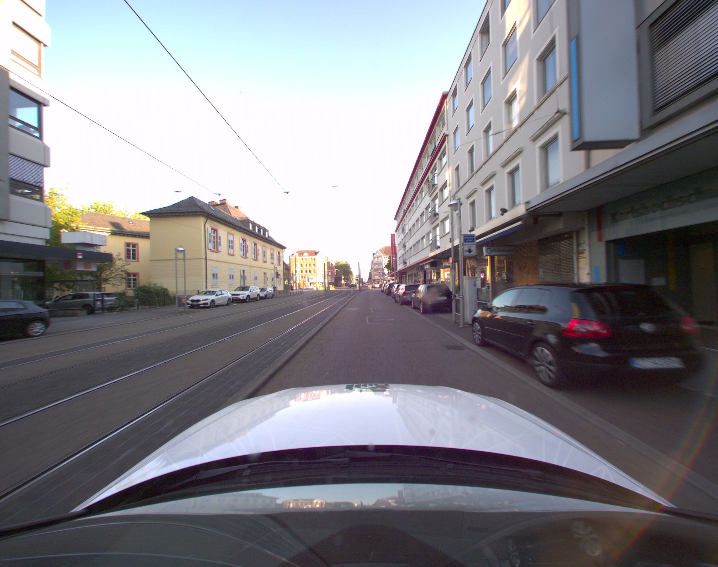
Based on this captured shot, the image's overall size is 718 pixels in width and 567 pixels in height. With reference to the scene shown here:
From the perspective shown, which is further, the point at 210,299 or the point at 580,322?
the point at 210,299

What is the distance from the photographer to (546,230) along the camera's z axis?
345 inches

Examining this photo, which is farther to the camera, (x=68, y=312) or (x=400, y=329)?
(x=68, y=312)

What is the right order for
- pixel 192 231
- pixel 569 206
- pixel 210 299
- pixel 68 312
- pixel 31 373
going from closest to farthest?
1. pixel 31 373
2. pixel 569 206
3. pixel 68 312
4. pixel 210 299
5. pixel 192 231

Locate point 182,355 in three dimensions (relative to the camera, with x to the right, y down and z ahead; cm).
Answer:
(-392, 157, 580)

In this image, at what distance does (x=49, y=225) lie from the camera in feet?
46.4

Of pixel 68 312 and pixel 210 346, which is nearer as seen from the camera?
pixel 210 346

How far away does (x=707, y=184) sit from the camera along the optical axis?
515 centimetres

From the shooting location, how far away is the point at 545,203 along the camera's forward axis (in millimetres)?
7295

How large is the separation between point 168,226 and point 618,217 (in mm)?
32992

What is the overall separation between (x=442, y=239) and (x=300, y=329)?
17985 mm

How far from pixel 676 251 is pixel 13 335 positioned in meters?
21.1

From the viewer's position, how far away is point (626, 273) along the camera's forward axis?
289 inches

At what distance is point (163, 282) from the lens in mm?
26743

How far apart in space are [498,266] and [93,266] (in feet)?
72.9

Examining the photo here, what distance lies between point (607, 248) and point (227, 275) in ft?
109

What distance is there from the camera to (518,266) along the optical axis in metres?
14.1

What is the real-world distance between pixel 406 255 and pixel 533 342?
145 feet

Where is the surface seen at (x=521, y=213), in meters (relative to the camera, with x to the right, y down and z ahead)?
(4.85, -2.08, 8.27)

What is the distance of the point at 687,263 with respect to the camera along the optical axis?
735cm

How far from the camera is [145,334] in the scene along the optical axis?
8829 millimetres

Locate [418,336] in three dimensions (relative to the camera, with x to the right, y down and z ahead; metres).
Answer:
(1.59, 1.56, 7.80)

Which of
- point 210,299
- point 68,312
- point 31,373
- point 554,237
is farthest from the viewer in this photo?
point 210,299
